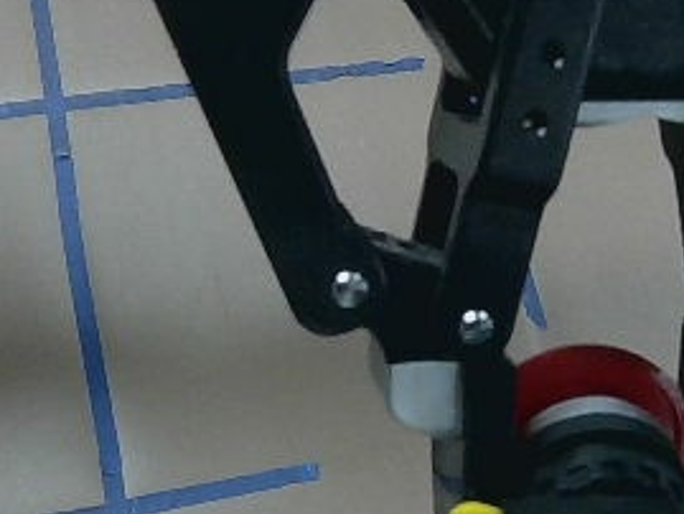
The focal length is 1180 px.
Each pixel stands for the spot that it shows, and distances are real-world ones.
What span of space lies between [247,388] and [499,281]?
1.549ft

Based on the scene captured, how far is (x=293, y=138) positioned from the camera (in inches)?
6.26

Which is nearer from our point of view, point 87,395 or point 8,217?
point 87,395

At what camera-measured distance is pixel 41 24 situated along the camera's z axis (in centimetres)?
72.3

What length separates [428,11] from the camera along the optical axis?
15.9 cm

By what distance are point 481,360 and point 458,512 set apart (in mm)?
22

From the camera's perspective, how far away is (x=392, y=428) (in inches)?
24.41

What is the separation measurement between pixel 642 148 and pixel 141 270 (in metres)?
0.304

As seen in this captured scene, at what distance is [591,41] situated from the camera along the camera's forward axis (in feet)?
0.505

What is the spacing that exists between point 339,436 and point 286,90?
474 millimetres

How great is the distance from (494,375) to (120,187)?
530mm

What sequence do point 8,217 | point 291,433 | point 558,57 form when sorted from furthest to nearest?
point 8,217
point 291,433
point 558,57

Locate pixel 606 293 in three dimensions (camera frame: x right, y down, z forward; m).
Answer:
(0.151, 0.021, 0.661)

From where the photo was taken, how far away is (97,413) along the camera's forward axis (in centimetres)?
61.9

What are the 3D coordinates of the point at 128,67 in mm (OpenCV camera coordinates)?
(-123, -110, 713)

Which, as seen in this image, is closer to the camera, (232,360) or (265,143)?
(265,143)

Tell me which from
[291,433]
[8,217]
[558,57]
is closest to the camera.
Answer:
[558,57]

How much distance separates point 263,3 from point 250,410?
48.2 centimetres

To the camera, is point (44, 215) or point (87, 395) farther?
point (44, 215)

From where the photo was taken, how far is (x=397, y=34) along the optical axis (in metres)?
0.734

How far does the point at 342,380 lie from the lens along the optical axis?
24.85 inches

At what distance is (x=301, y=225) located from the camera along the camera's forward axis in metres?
0.162

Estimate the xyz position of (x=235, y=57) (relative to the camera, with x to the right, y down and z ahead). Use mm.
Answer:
(-13, -26, 155)
